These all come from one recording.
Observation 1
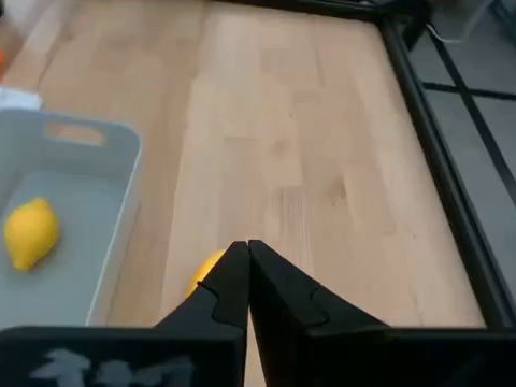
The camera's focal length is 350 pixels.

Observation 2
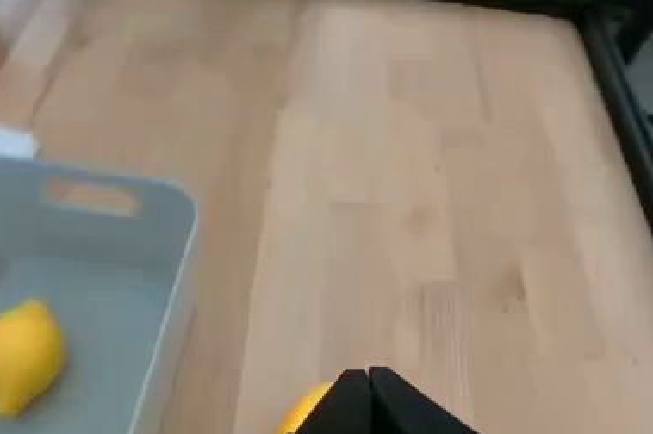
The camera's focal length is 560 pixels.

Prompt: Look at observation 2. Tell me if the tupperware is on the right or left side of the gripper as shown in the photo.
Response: left

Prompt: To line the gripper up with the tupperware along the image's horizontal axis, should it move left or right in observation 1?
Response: left

